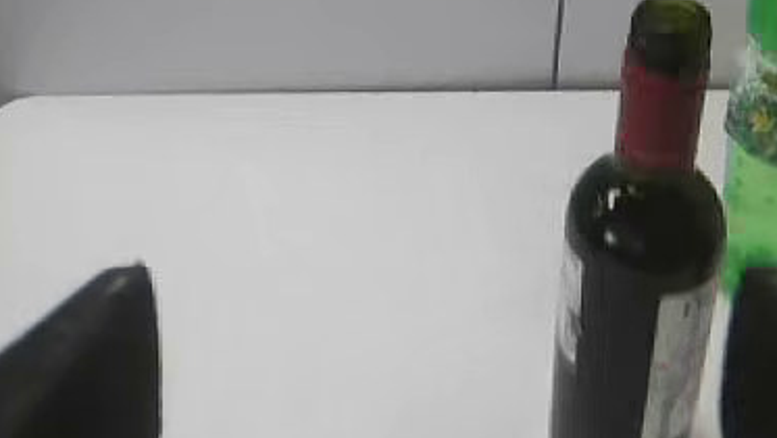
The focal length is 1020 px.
the wine bottle side relative to gripper (left/right) ... right
end effector to the wine bottle axial ... 21 cm
